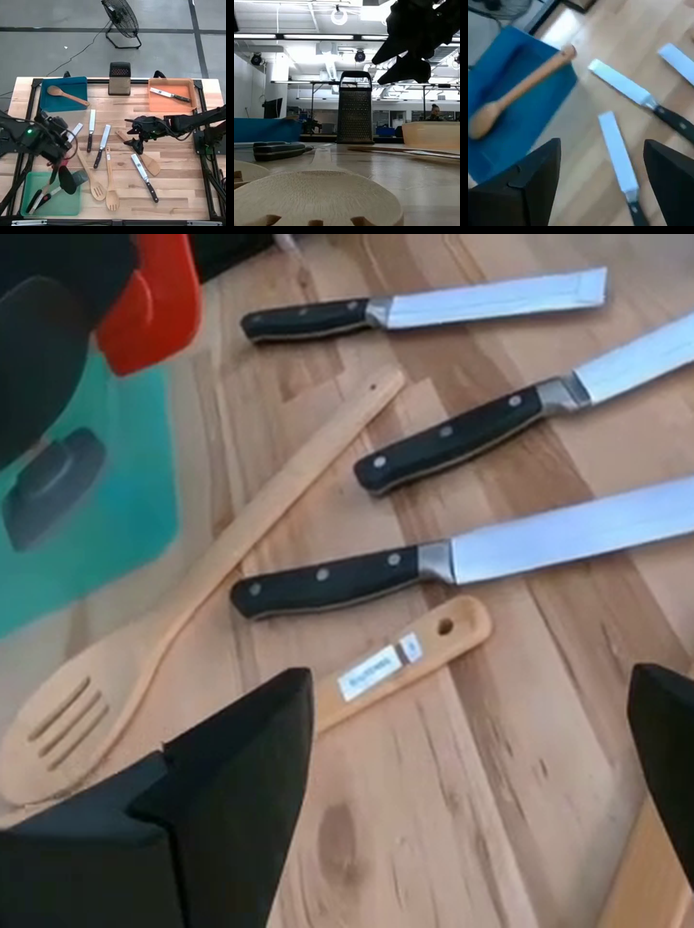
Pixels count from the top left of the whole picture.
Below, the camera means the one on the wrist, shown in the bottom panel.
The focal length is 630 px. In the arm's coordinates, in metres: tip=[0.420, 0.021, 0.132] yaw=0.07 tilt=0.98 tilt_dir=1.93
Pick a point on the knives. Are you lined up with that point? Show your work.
Knives: at (497, 550)
Spot straight below the gripper: (607, 827)
Gap right in the picture ≈ -0.027 m
Gap up in the picture ≈ 0.113 m
Picture right, in the arm's axes = (cos(yaw), sin(yaw)) = (cos(0.07), sin(0.07)) = (0.998, 0.070)
Picture up, in the arm's axes = (-sin(yaw), cos(yaw)) = (-0.070, 0.998)
Move = gap right × picture right + gap up × picture up = -0.027 × (0.998, 0.070) + 0.113 × (-0.070, 0.998) = (-0.035, 0.111) m
Target = tip + move = (0.420, 0.021) + (-0.035, 0.111) = (0.385, 0.132) m
Length of the move = √((-0.035)² + 0.111²) = 0.116 m
Lined up (within 0.02 m)? 0.116 ≥ 0.02, so no
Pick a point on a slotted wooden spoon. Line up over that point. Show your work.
Slotted wooden spoon: at (120, 664)
Spot straight below the gripper: (607, 827)
Gap right in the picture ≈ -0.233 m
Gap up in the picture ≈ 0.092 m
Picture right, in the arm's axes = (cos(yaw), sin(yaw)) = (cos(0.07), sin(0.07)) = (0.998, 0.070)
Picture up, in the arm's axes = (-sin(yaw), cos(yaw)) = (-0.070, 0.998)
Move = gap right × picture right + gap up × picture up = -0.233 × (0.998, 0.070) + 0.092 × (-0.070, 0.998) = (-0.239, 0.076) m
Target = tip + move = (0.420, 0.021) + (-0.239, 0.076) = (0.181, 0.097) m
Length of the move = √((-0.239)² + 0.076²) = 0.251 m
Already lined up (within 0.02 m)? 0.251 ≥ 0.02, so no
